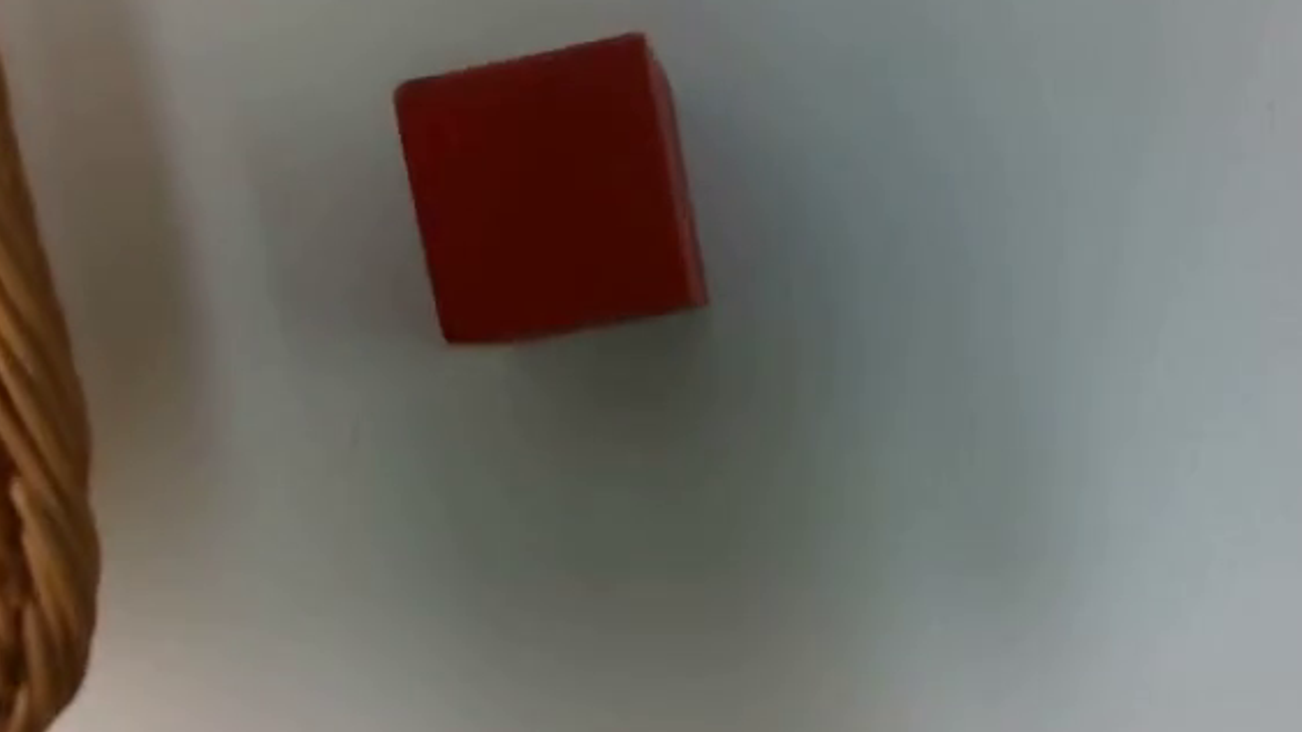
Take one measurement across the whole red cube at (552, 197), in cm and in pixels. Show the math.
True span ≈ 5.1 cm
Edge pixels: (524, 58), (578, 326)
Span in the image = sqrt((578 - 524)^2 + (326 - 58)^2) = 273 px
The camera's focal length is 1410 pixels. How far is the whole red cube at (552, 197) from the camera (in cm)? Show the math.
Depth = focal length * true span / span in the image = 1410 * 5.1 / 273 = 26.3 cm
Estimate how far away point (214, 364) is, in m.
0.33
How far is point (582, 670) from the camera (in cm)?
32.5
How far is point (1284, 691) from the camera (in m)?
0.30
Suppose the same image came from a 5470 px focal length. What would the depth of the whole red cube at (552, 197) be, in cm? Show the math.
Depth = focal length * true span / span in the image = 5470 * 5.1 / 273 = 102.2 cm
